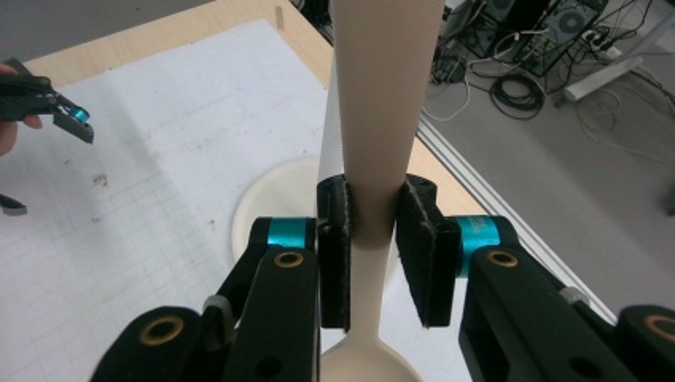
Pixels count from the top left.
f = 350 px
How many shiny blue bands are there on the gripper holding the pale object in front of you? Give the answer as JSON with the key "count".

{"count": 2}

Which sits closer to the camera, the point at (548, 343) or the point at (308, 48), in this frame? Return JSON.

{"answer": "point at (548, 343)"}

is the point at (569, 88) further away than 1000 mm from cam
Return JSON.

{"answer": true}

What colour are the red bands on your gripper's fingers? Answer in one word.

Turquoise

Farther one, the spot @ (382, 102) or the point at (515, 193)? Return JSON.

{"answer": "point at (515, 193)"}

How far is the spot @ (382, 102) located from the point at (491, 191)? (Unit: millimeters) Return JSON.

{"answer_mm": 1335}

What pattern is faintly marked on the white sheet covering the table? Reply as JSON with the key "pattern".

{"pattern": "grid"}

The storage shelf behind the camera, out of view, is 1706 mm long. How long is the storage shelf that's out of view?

The storage shelf is 1706 mm long.

